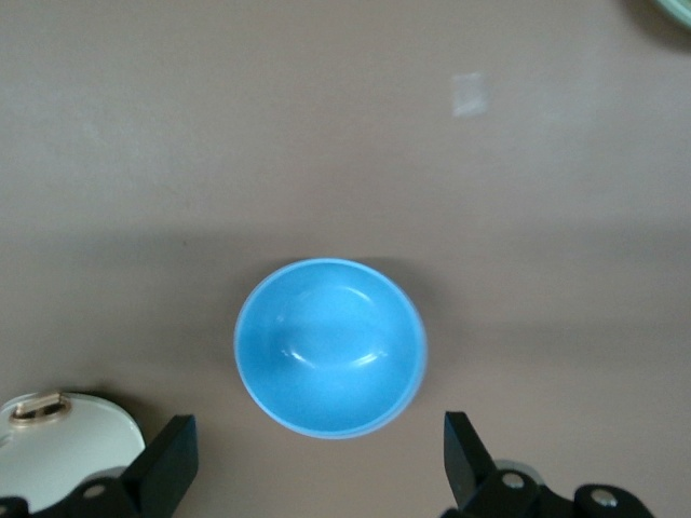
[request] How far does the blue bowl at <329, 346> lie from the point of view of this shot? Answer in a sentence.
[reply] The blue bowl at <329, 346> sits 34.7 cm from the camera.
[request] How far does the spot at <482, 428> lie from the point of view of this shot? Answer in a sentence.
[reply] The spot at <482, 428> sits 36.2 cm from the camera.
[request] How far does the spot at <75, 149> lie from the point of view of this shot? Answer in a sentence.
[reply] The spot at <75, 149> sits 33.3 cm from the camera.
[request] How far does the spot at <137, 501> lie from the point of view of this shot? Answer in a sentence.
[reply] The spot at <137, 501> sits 11.1 cm from the camera.
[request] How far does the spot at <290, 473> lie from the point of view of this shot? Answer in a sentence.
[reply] The spot at <290, 473> sits 37.9 cm from the camera.
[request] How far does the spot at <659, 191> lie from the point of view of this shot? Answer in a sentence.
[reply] The spot at <659, 191> sits 31.8 cm from the camera.
